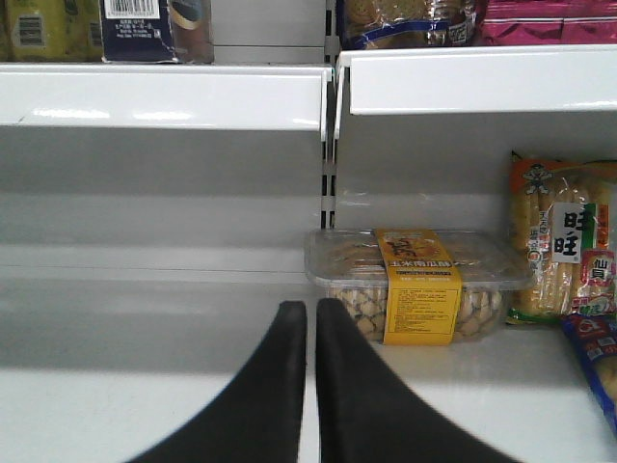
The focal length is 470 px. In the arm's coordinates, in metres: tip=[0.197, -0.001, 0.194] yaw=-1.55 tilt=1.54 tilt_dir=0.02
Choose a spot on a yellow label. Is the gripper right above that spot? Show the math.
Yellow label: at (416, 284)
Going straight down, the gripper lands at: (311, 405)
Error right in the image ≈ 0.111 m
Error up in the image ≈ 0.322 m
Image right, in the arm's axes = (cos(yaw), sin(yaw)) = (cos(-1.55), sin(-1.55)) = (0.021, -1.000)
Image up, in the arm's axes = (-sin(yaw), cos(yaw)) = (1.000, 0.021)
Move = error right × image right + error up × image up = 0.111 × (0.021, -1.000) + 0.322 × (1.000, 0.021) = (0.324, -0.104) m
New position = tip + move = (0.197, -0.001) + (0.324, -0.104) = (0.521, -0.105) m
Distance to move = √(0.324² + (-0.104)²) = 0.340 m
Lined up (within 0.02 m)? 0.340 ≥ 0.02, so no
